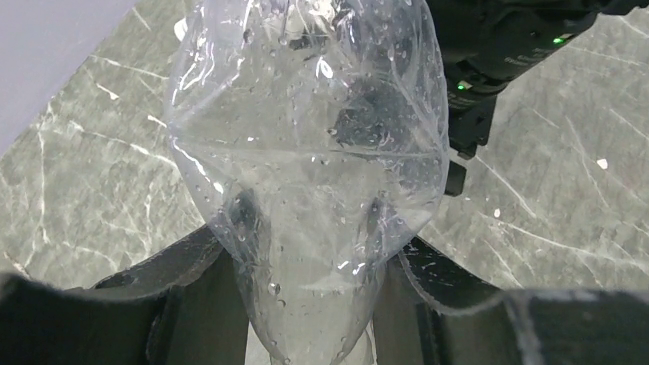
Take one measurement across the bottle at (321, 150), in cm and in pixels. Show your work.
Actual span ~ 5.7 cm
Edges: (173, 154), (447, 148)
Apparent span = sqrt((447 - 173)**2 + (154 - 148)**2) = 274 px
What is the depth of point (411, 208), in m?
0.09
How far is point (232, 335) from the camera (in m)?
0.10
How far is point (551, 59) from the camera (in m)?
0.45
